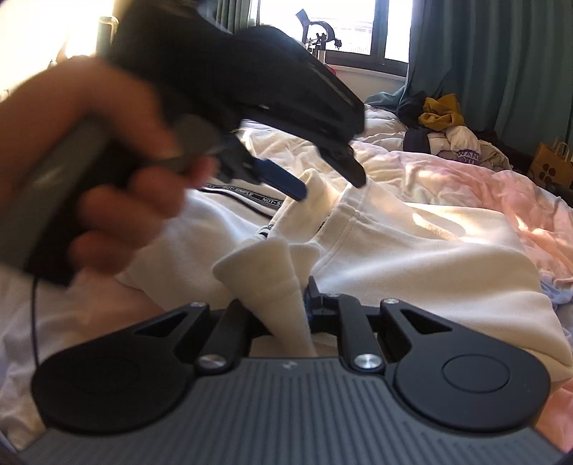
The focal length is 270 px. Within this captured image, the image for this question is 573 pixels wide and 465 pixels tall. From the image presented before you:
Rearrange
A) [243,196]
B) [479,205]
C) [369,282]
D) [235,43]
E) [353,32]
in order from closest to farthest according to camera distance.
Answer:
1. [235,43]
2. [369,282]
3. [243,196]
4. [479,205]
5. [353,32]

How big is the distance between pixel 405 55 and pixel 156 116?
1824 millimetres

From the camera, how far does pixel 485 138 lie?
1.047m

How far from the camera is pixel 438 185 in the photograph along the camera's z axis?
0.444m

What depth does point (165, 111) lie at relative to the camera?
0.097 meters

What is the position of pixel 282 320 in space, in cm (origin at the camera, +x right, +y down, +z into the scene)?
(-0.3, 3.3, 8.8)

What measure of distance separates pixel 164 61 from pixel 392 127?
1.180 meters

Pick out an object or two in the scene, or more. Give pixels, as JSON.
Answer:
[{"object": "brown paper bag", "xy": [552, 168]}]

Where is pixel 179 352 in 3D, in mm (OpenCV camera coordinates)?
(-29, 34, 60)

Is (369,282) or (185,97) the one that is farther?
(369,282)

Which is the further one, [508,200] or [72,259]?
[508,200]

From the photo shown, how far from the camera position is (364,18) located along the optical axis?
134.9 centimetres

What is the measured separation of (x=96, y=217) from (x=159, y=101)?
0.055 metres

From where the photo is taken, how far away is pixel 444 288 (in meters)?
0.170

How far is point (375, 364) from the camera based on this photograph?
0.055 m

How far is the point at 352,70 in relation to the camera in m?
1.418

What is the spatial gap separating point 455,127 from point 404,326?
1.229 meters

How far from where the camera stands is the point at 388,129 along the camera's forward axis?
1.082m
